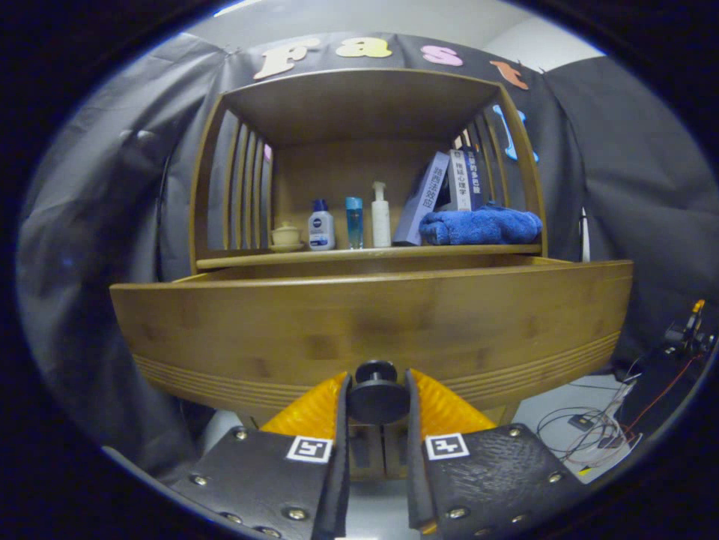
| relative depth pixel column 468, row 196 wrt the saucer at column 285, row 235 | -3.2 inches |
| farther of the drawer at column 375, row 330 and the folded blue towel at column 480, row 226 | The folded blue towel |
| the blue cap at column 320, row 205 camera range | 22.6 inches |
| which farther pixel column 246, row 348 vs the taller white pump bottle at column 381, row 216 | The taller white pump bottle at column 381, row 216 |
